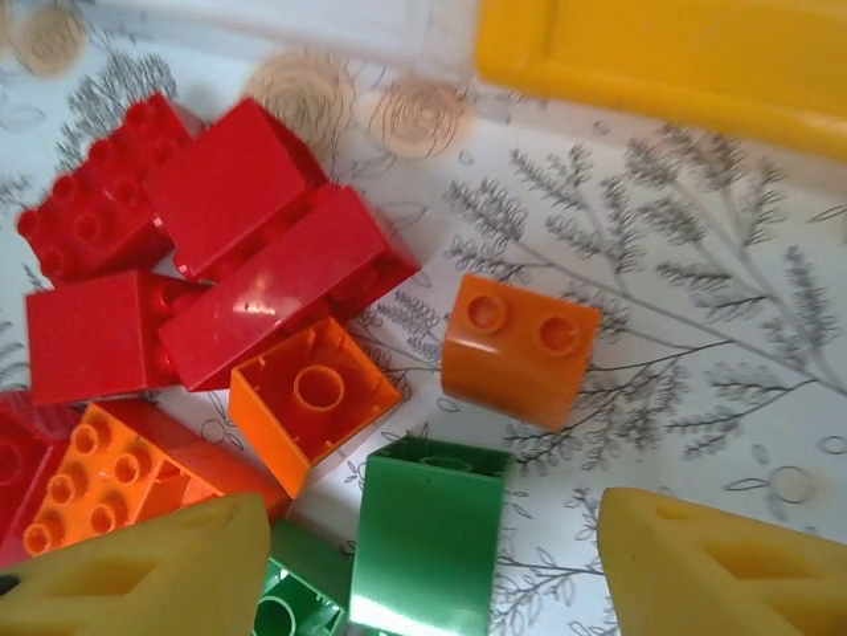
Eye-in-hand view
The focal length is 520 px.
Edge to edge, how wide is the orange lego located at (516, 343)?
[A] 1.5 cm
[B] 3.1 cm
B
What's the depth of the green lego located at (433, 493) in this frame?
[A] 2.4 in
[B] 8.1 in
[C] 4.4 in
C
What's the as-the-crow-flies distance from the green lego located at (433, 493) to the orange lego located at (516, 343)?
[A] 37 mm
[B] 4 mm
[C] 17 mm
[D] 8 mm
A
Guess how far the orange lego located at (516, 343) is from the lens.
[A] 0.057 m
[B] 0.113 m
B
